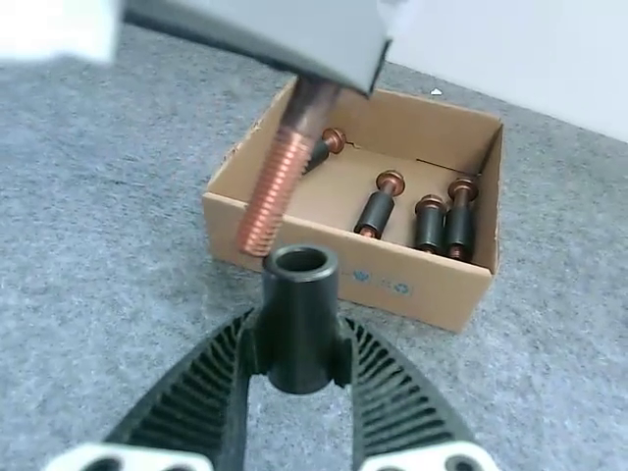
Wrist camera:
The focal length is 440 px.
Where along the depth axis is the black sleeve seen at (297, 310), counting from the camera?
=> 10.5 centimeters
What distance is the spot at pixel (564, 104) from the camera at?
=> 40.5 centimeters
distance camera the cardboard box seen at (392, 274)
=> 22.7 centimeters
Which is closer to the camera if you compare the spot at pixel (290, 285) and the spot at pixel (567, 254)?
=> The spot at pixel (290, 285)
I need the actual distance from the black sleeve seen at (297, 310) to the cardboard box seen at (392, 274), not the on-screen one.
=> 12.9 centimeters
